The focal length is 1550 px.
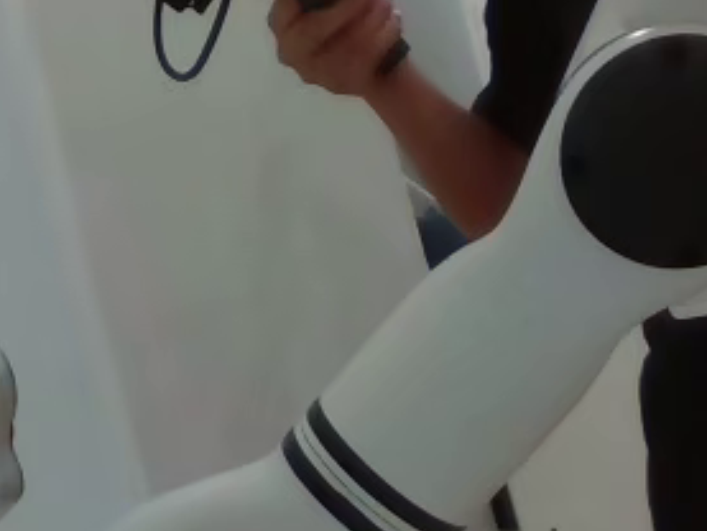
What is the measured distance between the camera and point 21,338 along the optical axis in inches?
30.24

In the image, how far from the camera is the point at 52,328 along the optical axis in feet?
2.536

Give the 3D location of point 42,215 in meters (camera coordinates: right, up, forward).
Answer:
(-0.158, 0.026, 0.779)

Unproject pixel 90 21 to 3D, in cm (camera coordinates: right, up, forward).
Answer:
(-28.7, 26.8, 169.0)

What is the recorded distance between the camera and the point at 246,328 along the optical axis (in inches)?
66.68

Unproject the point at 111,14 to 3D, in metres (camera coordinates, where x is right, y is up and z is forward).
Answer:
(-0.265, 0.276, 1.692)

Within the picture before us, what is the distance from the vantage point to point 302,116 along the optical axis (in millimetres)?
1733

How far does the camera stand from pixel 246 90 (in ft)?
5.632

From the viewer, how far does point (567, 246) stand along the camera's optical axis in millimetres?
548

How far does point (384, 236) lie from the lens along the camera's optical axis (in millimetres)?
1755

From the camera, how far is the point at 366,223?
1745mm

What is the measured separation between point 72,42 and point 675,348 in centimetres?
84.0

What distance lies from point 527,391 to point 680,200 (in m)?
0.090

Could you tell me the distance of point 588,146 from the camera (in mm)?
531
